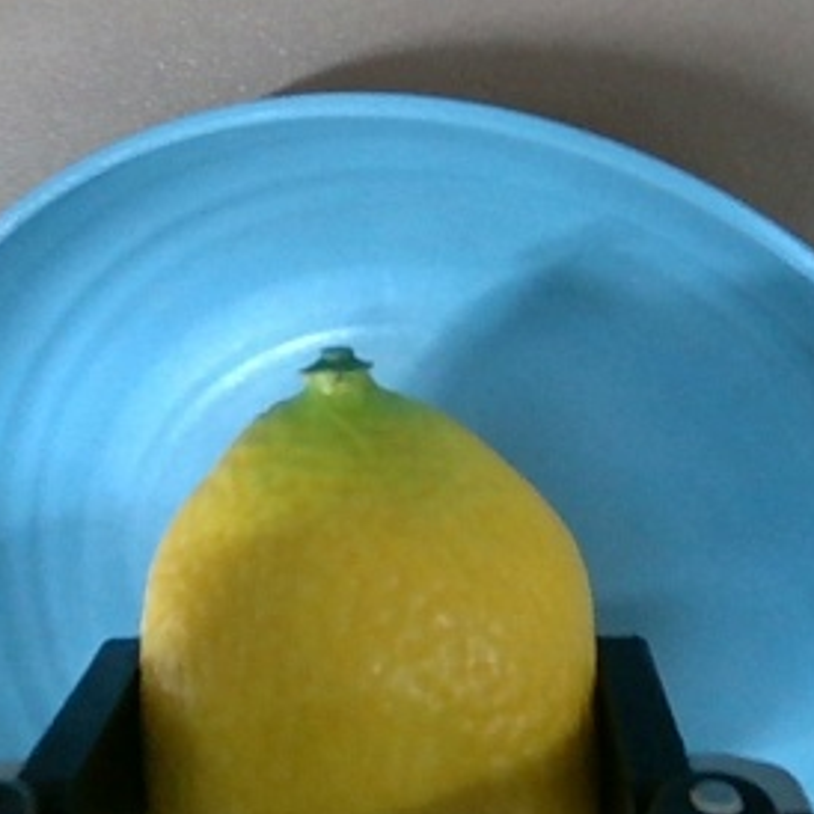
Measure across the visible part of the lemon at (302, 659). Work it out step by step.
Real span ≈ 5.3 cm
Opposite edges: (141, 659), (595, 659)
Span in pixels = 595 − 141 = 454 px
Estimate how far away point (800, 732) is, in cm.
17.4
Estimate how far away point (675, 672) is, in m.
0.178
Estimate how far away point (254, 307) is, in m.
0.176
